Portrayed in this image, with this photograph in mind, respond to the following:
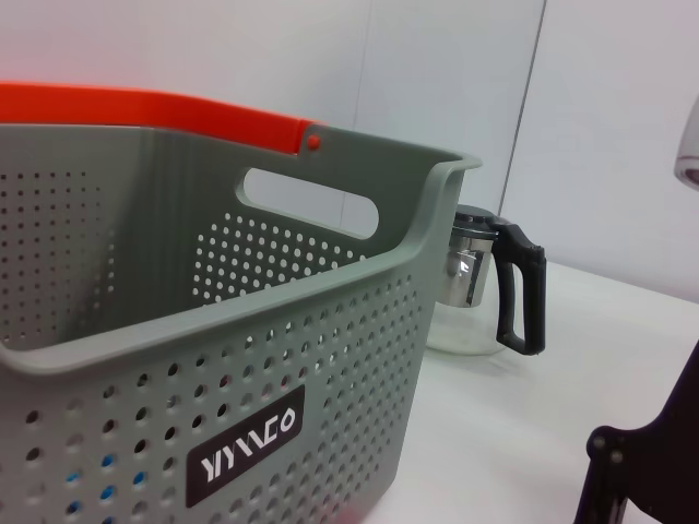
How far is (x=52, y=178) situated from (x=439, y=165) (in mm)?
248

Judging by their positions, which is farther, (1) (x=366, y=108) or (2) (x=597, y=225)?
(2) (x=597, y=225)

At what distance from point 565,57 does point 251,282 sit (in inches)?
25.40

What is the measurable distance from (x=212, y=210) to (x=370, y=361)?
0.21 metres

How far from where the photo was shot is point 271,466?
24.5cm

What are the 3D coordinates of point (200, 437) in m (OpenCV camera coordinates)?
(-0.044, 0.053, 0.207)

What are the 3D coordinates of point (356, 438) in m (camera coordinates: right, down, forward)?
(0.006, 0.080, 0.308)

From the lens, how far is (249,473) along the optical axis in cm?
23.4

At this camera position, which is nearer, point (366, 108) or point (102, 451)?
point (102, 451)

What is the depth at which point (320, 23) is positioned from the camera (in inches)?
22.69

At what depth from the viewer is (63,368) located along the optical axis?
0.15m

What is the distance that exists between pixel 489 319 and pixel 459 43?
34.5 cm

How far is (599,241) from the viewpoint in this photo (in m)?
0.93

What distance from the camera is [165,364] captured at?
0.610 feet

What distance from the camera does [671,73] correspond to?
84.0cm

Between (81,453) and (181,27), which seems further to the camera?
(181,27)

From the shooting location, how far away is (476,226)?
563 millimetres

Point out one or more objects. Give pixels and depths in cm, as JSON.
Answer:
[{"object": "black handle", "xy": [533, 295], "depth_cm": 54.3}]
